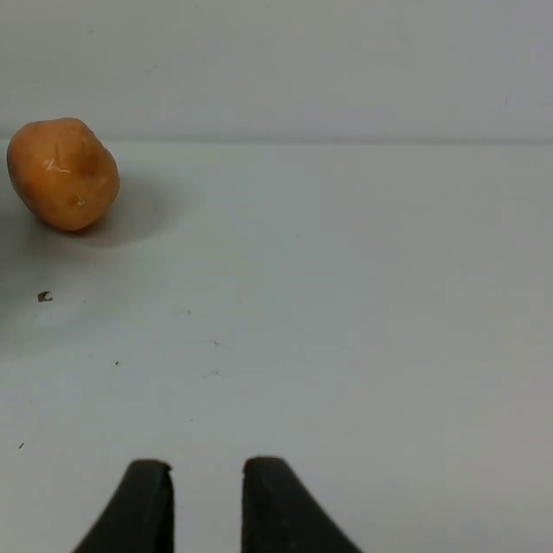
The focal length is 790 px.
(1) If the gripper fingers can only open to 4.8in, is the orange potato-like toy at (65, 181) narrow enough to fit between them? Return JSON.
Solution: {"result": true}
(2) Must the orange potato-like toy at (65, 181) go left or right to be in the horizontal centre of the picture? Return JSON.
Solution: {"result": "right"}
